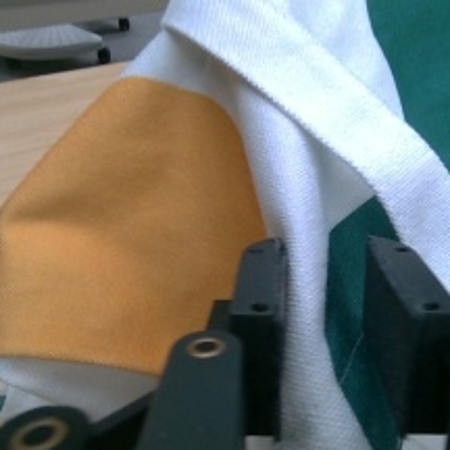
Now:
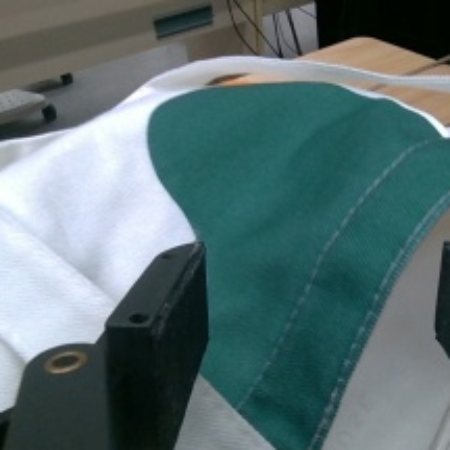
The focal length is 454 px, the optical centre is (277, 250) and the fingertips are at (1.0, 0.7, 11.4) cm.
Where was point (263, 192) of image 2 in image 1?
out of view
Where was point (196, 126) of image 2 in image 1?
out of view
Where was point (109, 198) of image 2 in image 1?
[335, 36]
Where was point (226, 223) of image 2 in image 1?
[424, 93]
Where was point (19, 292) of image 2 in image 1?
[298, 77]
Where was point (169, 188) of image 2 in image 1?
[381, 45]
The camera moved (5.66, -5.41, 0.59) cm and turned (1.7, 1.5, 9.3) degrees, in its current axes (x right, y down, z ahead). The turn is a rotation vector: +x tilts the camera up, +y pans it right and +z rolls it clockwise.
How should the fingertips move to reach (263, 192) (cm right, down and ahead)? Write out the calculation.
Match in image 1: out of view, so can't triangulate
Estimated depth ≈ 16.5 cm
Right of the camera = (x - centre x) × depth / focal length = (263 - 277) × 16.5 / 454 = -0.5 cm
Down from the camera = (y - centre y) × depth / focal length = (192 - 250) × 16.5 / 454 = -2.1 cm
Offset = (right, down, depth) - fingertips = (-0.5, -2.1, 16.5) - (1.0, 0.7, 11.4) = (-1.5, -2.8, 5.1) cm
Between the fingers? no
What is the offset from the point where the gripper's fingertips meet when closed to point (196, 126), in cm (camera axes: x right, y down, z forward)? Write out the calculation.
Match in image 1: out of view, so can't triangulate
Estimated depth ≈ 17.7 cm
Right of the camera = (x - centre x) × depth / focal length = (196 - 277) × 17.7 / 454 = -3.2 cm
Down from the camera = (y - centre y) × depth / focal length = (126 - 250) × 17.7 / 454 = -4.8 cm
Offset = (right, down, depth) - fingertips = (-3.2, -4.8, 17.7) - (1.0, 0.7, 11.4) = (-4.2, -5.5, 6.3) cm
Between the fingers? no
